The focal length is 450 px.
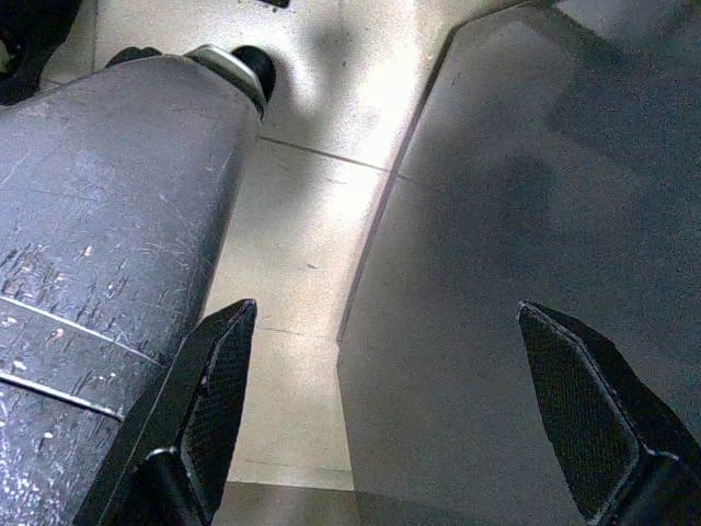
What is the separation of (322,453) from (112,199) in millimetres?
806

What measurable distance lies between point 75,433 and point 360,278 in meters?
0.621

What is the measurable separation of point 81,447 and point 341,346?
2.153ft

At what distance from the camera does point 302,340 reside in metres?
0.731

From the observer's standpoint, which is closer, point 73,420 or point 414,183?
point 73,420

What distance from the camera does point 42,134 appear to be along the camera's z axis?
11.5cm

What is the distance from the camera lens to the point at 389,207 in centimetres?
65.4

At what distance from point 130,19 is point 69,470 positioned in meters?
0.597

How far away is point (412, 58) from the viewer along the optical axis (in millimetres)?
582

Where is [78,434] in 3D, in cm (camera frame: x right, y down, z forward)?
(-4.8, 3.1, 7.8)

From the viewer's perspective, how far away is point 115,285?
3.83 inches

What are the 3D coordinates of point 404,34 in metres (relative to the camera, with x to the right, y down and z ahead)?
(0.070, -0.289, 0.572)

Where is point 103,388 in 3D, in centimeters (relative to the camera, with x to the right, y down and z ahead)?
(-4.7, 2.5, 8.3)

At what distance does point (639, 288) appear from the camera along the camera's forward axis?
0.191 m

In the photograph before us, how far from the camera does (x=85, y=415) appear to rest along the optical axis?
80 millimetres

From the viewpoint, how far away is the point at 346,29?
1.848 ft

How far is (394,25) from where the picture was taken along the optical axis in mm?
568

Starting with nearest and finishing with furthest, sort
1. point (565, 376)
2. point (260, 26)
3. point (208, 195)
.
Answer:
point (565, 376) → point (208, 195) → point (260, 26)

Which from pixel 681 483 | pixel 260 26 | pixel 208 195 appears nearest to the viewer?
pixel 681 483

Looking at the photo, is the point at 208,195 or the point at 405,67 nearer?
the point at 208,195

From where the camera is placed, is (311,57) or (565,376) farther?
(311,57)

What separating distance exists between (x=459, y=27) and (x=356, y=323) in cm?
43.1
